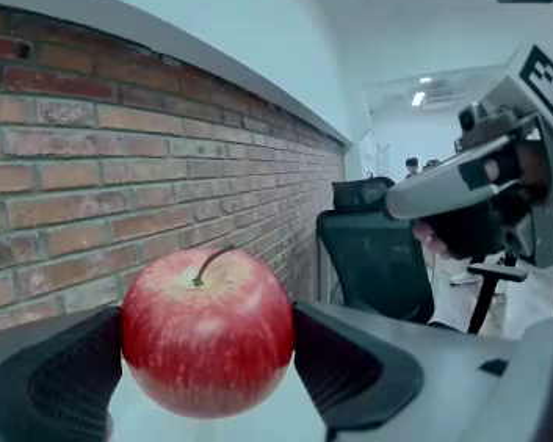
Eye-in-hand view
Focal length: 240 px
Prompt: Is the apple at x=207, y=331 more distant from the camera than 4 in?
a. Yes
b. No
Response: b. No

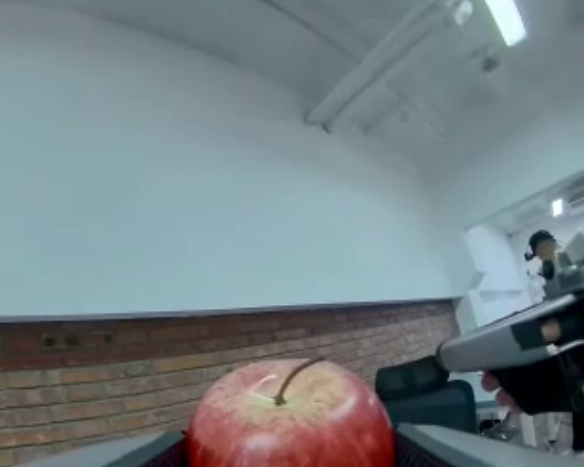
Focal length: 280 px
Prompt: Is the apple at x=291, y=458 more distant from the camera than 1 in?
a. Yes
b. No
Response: a. Yes

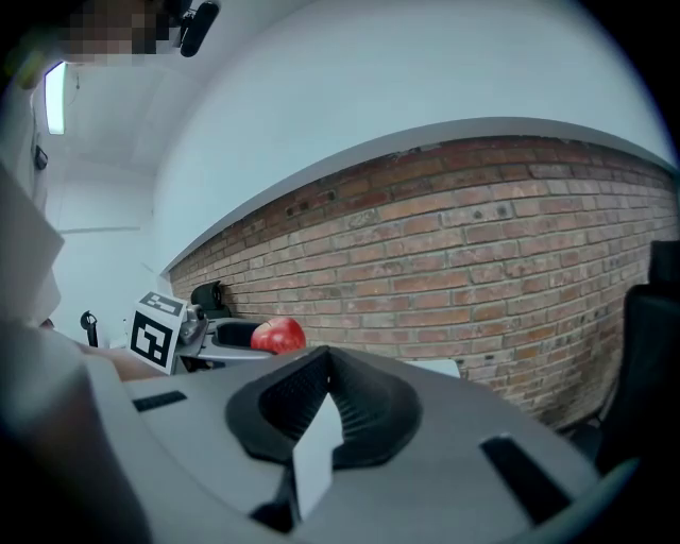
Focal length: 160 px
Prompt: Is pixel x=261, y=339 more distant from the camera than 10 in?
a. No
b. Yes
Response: a. No

